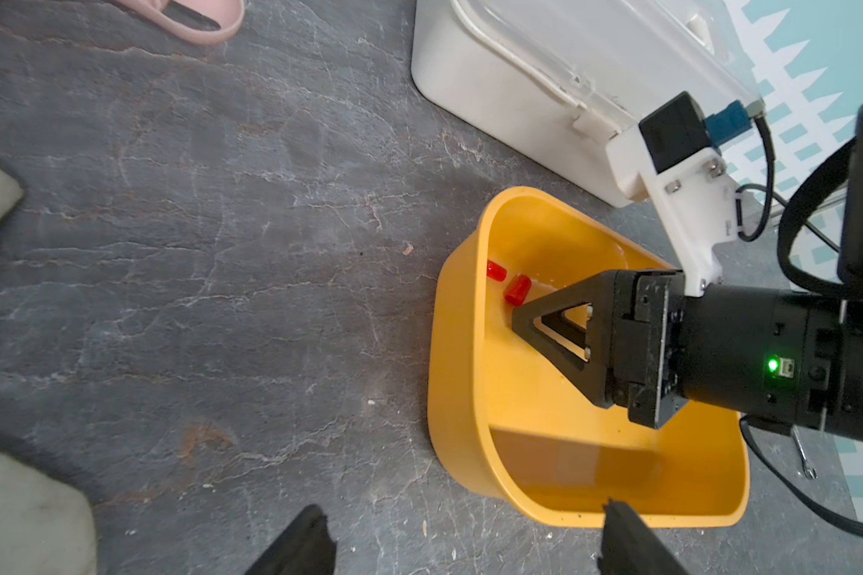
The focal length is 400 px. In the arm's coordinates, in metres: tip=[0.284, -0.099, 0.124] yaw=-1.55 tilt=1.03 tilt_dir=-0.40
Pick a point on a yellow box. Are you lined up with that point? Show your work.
Yellow box: at (551, 453)
Spot straight below the gripper: (315, 514)
Gap right in the picture ≈ 0.148 m
Gap up in the picture ≈ 0.032 m
Picture right, in the arm's axes = (cos(yaw), sin(yaw)) = (cos(-1.55), sin(-1.55)) = (0.021, -1.000)
Picture up, in the arm's axes = (-sin(yaw), cos(yaw)) = (1.000, 0.021)
Move = gap right × picture right + gap up × picture up = 0.148 × (0.021, -1.000) + 0.032 × (1.000, 0.021) = (0.035, -0.147) m
New position = tip + move = (0.284, -0.099) + (0.035, -0.147) = (0.319, -0.246) m
Length of the move = √(0.035² + (-0.147)²) = 0.151 m
Lined up (within 0.02 m)? 0.151 ≥ 0.02, so no
